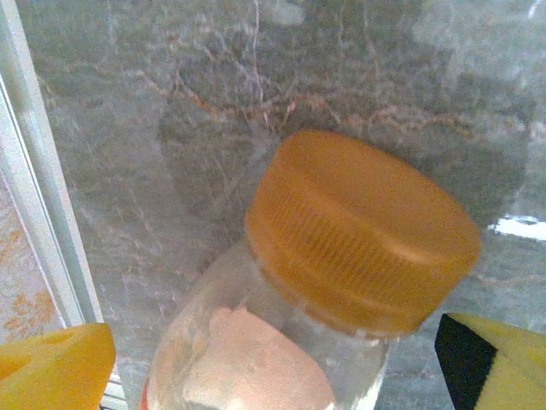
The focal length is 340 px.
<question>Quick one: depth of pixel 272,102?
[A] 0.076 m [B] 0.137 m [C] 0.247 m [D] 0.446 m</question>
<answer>[A] 0.076 m</answer>
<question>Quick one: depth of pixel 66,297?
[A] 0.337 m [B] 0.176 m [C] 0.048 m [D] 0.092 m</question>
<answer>[B] 0.176 m</answer>
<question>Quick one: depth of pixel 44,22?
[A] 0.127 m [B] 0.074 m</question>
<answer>[B] 0.074 m</answer>
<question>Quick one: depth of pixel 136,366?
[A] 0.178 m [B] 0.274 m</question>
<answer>[A] 0.178 m</answer>
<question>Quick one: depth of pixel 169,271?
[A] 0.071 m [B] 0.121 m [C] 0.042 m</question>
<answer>[B] 0.121 m</answer>
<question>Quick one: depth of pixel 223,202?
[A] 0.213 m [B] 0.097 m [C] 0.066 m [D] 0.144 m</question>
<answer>[B] 0.097 m</answer>
